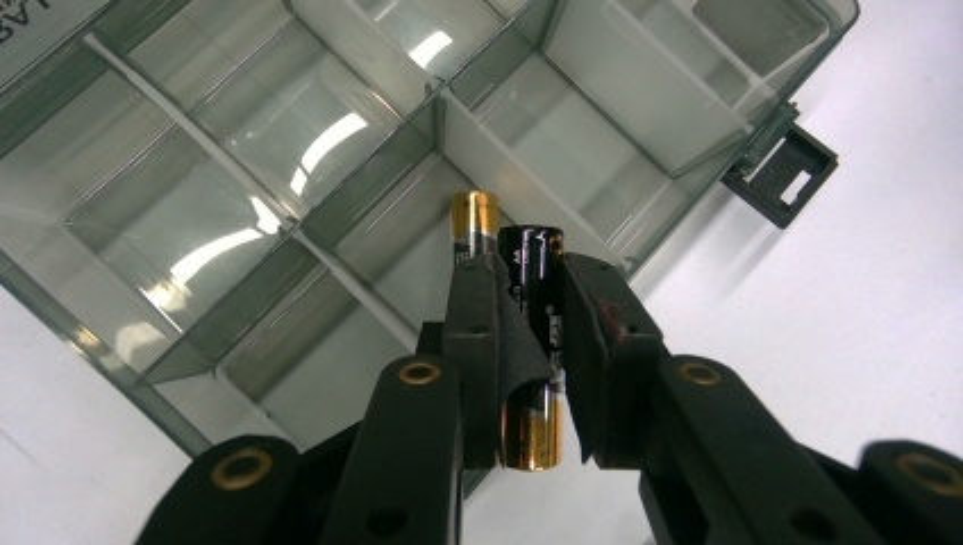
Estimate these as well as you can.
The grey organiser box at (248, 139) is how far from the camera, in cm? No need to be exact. Depth: 15 centimetres.
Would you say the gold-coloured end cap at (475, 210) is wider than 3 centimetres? no
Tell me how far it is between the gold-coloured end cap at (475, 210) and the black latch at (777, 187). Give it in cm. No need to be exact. My estimate is 9 centimetres.
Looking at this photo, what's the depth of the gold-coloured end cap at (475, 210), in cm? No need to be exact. 14 centimetres, roughly.
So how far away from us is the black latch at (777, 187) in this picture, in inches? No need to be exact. Around 6 inches.
